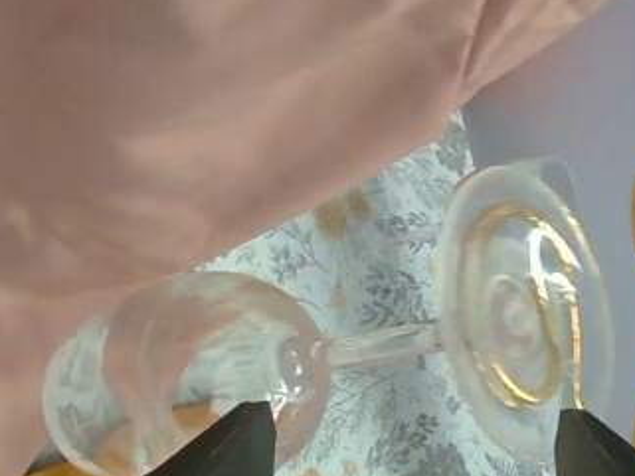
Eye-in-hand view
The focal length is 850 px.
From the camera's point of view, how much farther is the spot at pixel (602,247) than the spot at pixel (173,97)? 0.621 m
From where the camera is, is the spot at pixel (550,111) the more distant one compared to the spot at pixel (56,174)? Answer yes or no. Yes
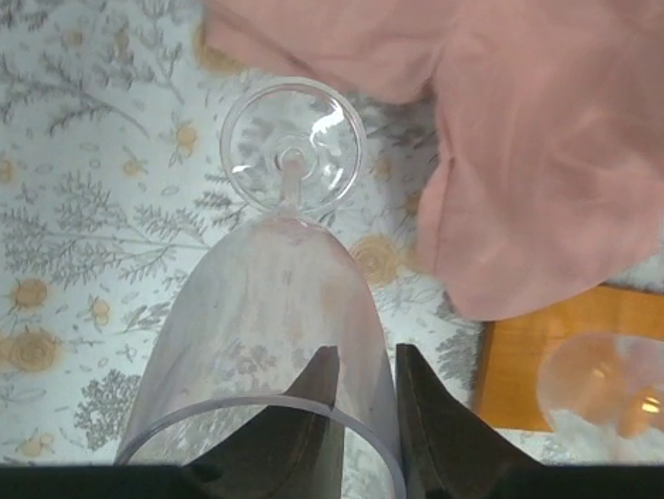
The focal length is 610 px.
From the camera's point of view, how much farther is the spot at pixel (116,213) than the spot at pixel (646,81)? 0.078 m
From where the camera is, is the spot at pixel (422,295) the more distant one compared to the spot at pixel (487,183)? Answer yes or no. Yes
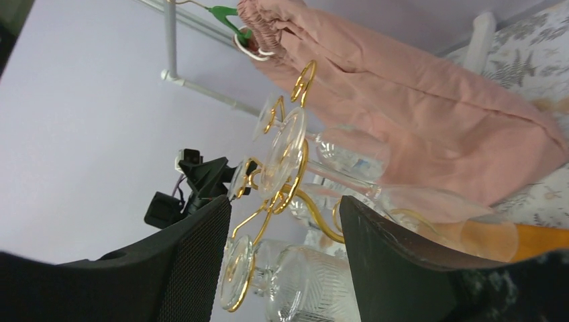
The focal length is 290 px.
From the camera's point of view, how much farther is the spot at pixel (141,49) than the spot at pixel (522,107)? 0.510 m
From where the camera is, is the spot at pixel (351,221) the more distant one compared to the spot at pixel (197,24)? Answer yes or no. No
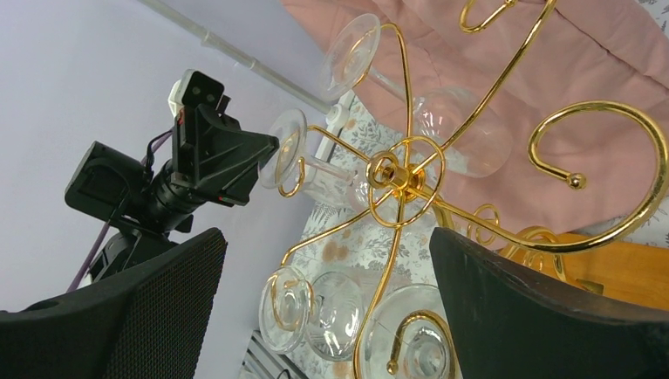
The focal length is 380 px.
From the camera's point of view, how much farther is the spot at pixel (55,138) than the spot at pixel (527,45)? 0.343 m
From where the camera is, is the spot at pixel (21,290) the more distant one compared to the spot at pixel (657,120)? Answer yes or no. Yes
